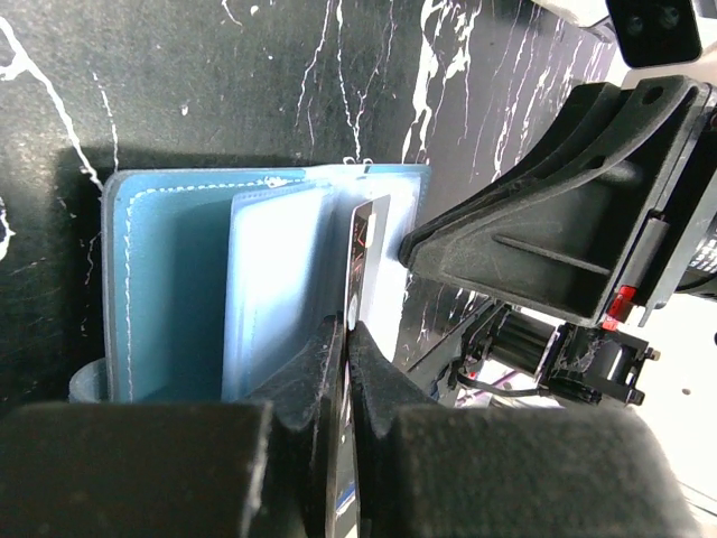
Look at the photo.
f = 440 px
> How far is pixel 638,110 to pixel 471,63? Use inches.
I'd say 3.0 inches.
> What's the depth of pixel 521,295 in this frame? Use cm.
Roughly 18.2 centimetres.
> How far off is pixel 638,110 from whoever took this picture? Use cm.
I'd estimate 16.8 centimetres.
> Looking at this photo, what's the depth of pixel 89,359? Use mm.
Pixel 89,359 sits about 98 millimetres away.
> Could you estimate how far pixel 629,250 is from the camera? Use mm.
174 millimetres or so.
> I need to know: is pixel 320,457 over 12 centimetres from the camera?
No
